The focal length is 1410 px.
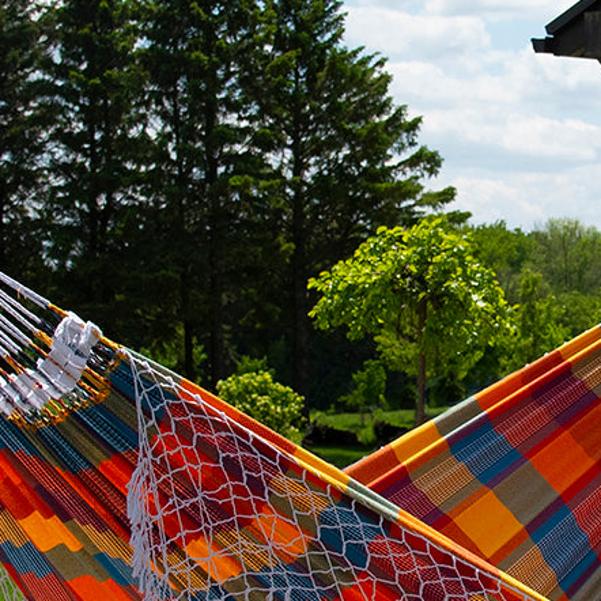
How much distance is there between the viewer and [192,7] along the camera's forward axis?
60.0 feet

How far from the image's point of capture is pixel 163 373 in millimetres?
1756

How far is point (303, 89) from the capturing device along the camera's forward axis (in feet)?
62.1

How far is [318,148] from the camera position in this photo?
1891cm

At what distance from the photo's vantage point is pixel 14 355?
70.9 inches

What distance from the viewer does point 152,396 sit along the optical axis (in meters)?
1.74

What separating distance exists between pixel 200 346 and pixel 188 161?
2.99 meters

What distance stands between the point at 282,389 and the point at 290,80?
10863 mm

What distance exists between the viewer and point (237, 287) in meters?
18.6

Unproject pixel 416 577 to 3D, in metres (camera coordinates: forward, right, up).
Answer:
(1.72, 0.14, -0.34)

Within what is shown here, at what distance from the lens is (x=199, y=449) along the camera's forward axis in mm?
1750

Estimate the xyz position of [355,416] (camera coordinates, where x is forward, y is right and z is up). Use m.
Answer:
(19.72, 0.77, -1.63)

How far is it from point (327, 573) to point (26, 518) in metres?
0.43

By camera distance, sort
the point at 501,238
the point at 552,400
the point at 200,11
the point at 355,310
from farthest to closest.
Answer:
the point at 501,238 > the point at 200,11 > the point at 355,310 > the point at 552,400

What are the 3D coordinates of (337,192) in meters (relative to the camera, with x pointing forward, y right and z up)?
(18.82, 0.50, 1.42)

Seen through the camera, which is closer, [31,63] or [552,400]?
[552,400]

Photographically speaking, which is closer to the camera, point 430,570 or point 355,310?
point 430,570

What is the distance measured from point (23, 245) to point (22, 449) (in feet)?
61.1

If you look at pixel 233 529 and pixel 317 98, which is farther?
pixel 317 98

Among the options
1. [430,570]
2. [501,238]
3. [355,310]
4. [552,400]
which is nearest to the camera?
[430,570]

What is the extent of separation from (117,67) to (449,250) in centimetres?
1229

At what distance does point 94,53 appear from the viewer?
19.6m

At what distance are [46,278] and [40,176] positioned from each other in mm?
1732
